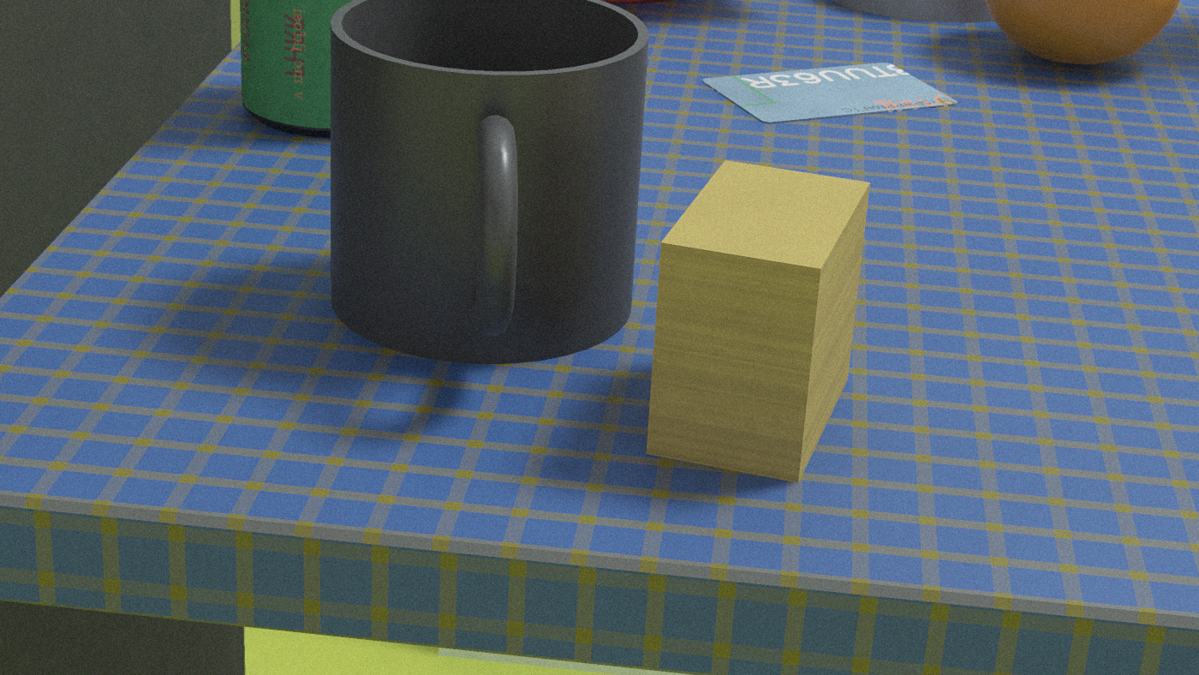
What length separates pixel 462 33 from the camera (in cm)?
62.5

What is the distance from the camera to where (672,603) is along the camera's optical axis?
1.604 feet

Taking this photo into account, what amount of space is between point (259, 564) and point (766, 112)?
0.352 m

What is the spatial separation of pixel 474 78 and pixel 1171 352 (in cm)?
22.2

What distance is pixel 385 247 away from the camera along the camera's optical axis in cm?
57.2

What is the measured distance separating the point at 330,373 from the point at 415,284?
1.32 inches

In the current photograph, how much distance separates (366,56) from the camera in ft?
1.820

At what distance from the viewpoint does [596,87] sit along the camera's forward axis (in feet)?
1.827

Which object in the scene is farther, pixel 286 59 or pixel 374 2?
pixel 286 59

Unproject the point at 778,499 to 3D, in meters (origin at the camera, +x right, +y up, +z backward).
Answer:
(0.044, -0.040, -0.517)

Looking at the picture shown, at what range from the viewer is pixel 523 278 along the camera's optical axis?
1.868 feet

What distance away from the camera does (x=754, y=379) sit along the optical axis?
518 mm

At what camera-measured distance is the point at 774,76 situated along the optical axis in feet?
2.717

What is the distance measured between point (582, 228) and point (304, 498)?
11.7 centimetres

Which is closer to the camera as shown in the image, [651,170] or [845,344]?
[845,344]

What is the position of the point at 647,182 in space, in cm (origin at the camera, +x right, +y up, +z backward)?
(1.6, 5.3, -71.4)

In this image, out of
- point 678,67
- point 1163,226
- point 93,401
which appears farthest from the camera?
point 678,67

